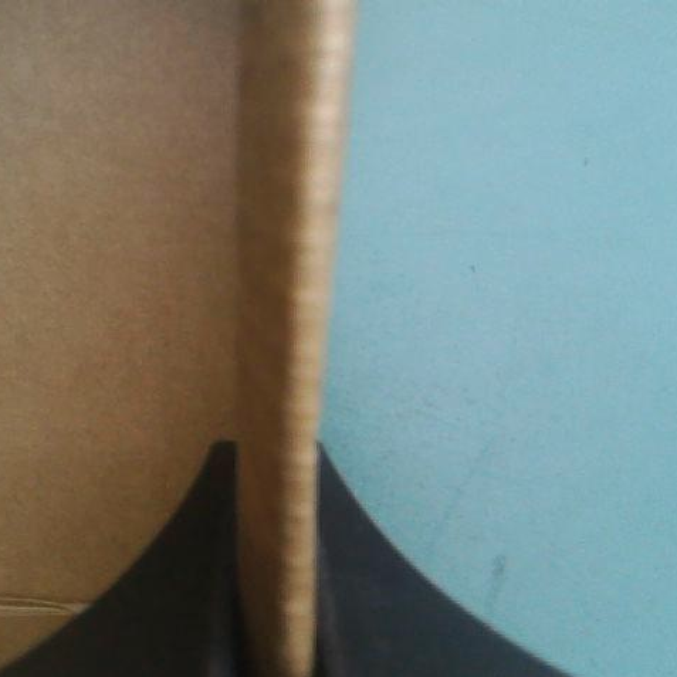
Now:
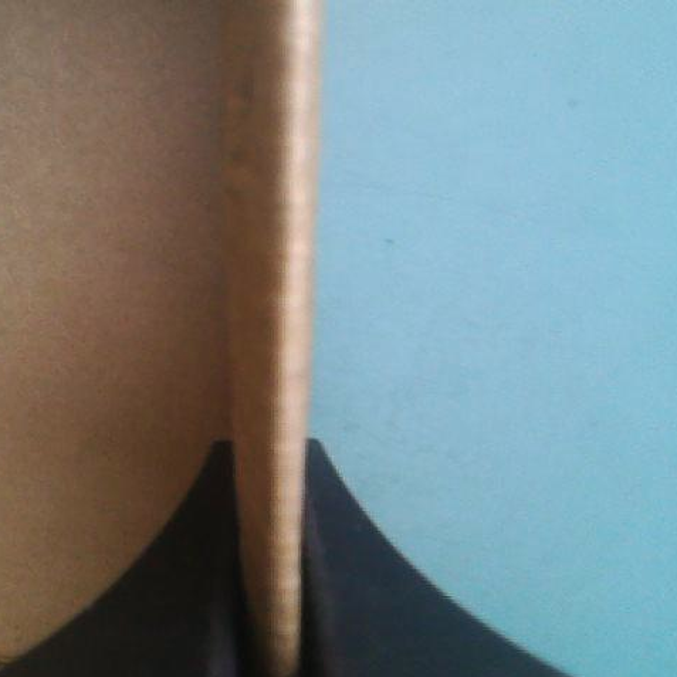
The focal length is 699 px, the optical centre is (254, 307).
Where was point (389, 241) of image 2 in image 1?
[494, 274]
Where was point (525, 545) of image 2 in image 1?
[638, 492]
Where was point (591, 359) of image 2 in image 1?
[665, 347]
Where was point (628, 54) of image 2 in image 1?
[650, 136]
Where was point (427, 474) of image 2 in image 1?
[548, 438]
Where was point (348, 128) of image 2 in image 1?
[454, 203]
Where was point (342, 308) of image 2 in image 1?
[466, 321]
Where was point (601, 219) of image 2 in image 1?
[652, 247]
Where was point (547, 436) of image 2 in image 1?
[640, 406]
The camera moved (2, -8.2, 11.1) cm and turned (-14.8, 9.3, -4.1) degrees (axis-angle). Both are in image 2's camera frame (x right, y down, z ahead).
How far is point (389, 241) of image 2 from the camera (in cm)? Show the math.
Same point in image 1: (494, 274)
Lens distortion: small
With the camera's turn undone = (494, 274) rotated by (14.8, -9.3, 4.1) degrees = (388, 105)
Shift in y = 105 - 241 = -136 px
Pixels from centre = 105 - 307 = -202 px
Depth = (focal length × move down - pixels from centre × move ahead) / shift = (699 × (-8.2) - (-202) × 11.1) / (-136) = (-5731.8 - (-2242.2)) / (-136) = -3489.6 / (-136) = 25.7 cm
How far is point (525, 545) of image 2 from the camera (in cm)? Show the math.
Same point in image 1: (638, 492)
Lens distortion: small
With the camera's turn undone = (638, 492) rotated by (14.8, -9.3, 4.1) degrees = (484, 321)
Shift in y = 321 - 545 = -224 px
Pixels from centre = 321 - 307 = 14 px
Depth = (focal length × move down - pixels from centre × move ahead) / shift = (699 × (-8.2) - 14 × 11.1) / (-224) = (-5731.8 - 155.4) / (-224) = -5887.2 / (-224) = 26.3 cm
